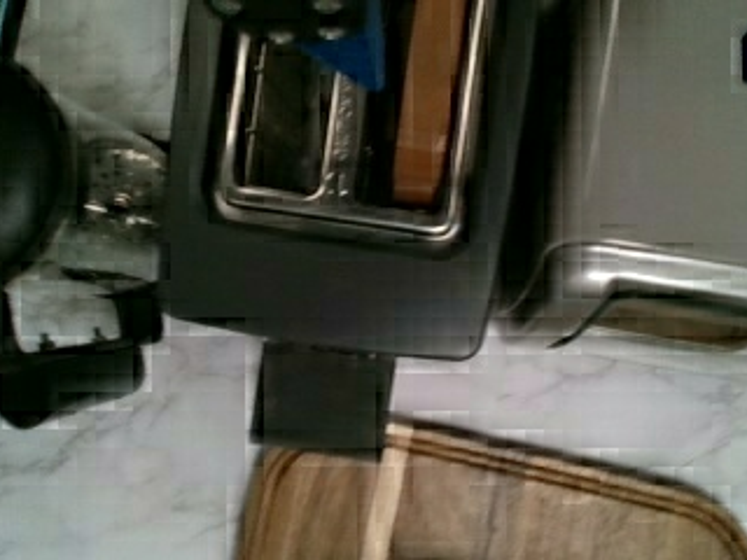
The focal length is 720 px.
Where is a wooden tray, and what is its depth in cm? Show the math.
Position in the image: (463, 495)
Edge pixels: (253, 491), (694, 491)
Size in the image = 694 - 253 = 441 px
True size ~ 26.6 cm
Distance = focal length * true size / size in the image = 720 * 26.6 / 441 = 43.4 cm
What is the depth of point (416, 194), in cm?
27.1
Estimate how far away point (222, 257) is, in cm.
28.0
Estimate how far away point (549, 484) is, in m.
0.44
